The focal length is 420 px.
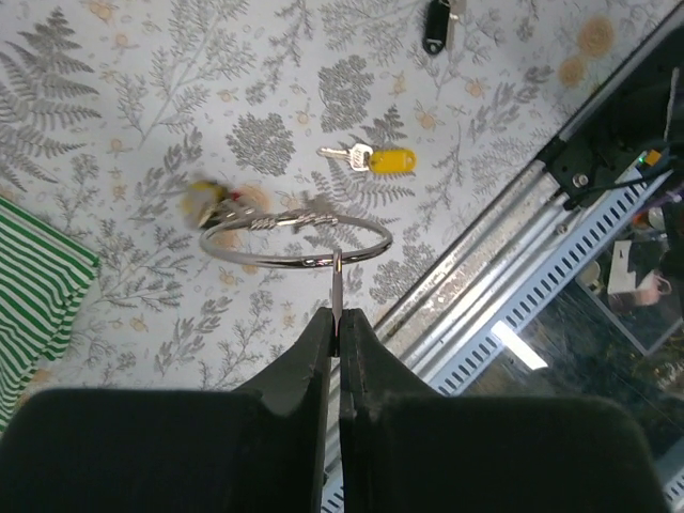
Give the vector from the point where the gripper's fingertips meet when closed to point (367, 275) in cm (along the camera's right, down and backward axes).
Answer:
(2.7, -0.5, -28.2)

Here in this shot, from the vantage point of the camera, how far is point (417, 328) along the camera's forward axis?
0.452 meters

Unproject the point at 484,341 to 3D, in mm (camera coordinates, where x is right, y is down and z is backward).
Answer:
(158, 89, -468)

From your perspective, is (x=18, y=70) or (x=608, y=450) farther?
(x=18, y=70)

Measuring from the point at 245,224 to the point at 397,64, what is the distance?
210 mm

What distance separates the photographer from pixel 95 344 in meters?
0.404

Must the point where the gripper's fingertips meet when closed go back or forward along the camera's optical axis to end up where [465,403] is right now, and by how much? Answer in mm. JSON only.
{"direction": "back", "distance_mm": 117}

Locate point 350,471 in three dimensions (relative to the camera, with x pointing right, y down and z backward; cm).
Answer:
(0.1, 3.1, -6.1)

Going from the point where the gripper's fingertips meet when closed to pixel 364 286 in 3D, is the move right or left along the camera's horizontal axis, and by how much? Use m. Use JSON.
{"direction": "right", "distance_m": 0.025}

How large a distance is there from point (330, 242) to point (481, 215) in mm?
163

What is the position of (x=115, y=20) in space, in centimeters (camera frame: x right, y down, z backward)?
(-19.5, -20.6, -35.1)

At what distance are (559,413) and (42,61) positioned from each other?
456 mm

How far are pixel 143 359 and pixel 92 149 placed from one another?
20.6 centimetres

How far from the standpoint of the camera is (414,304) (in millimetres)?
445

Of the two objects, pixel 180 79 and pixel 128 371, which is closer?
pixel 180 79

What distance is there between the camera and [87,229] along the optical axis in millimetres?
382

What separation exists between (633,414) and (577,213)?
0.921ft

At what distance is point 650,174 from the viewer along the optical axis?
46.0cm

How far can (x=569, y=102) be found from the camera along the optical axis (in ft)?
1.396

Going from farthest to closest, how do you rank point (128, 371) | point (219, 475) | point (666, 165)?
point (666, 165)
point (128, 371)
point (219, 475)

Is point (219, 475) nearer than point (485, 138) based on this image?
Yes

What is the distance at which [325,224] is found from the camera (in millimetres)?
414

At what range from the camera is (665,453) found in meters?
0.544

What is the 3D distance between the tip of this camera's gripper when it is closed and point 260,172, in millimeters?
277

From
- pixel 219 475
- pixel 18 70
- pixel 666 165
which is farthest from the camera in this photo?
pixel 666 165

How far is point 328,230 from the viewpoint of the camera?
1.363 feet

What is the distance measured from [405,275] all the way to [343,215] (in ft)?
0.300
